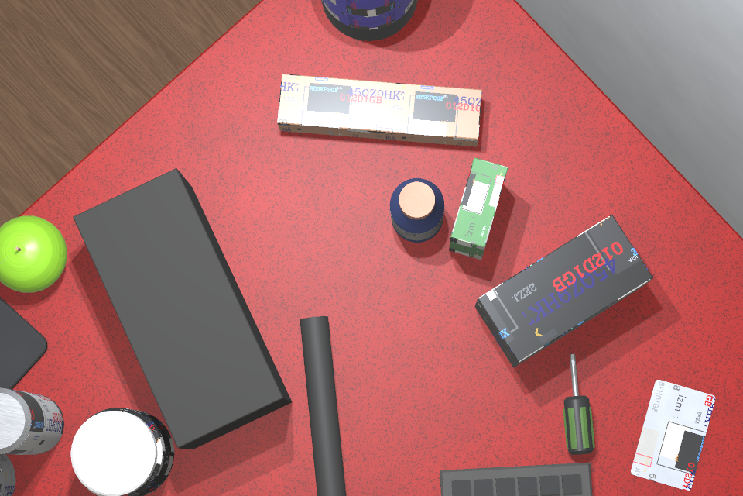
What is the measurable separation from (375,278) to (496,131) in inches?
6.71

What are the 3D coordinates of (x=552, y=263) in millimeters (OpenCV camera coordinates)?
(151, 13, 1407)

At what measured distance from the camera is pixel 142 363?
138.6 centimetres

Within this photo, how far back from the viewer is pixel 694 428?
146.3 centimetres

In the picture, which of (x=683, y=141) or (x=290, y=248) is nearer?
(x=290, y=248)

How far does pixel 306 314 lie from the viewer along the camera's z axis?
4.877ft

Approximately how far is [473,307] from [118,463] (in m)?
0.338

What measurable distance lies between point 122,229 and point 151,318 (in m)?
0.079

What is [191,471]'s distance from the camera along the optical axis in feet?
4.829

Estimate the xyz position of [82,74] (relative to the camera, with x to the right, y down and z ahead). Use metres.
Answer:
(-0.425, -0.256, 2.472)

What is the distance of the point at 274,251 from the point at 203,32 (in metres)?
1.044

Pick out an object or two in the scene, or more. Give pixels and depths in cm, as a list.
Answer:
- box (477, 208): 140.6 cm
- jar (122, 452): 138.2 cm

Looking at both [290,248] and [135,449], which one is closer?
[135,449]

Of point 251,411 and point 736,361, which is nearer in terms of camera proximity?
point 251,411

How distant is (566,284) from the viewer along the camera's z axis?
140.5 centimetres

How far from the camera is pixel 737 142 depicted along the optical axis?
1.569 metres

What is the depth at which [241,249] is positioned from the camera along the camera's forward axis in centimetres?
149.6

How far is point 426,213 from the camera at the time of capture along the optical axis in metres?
1.396
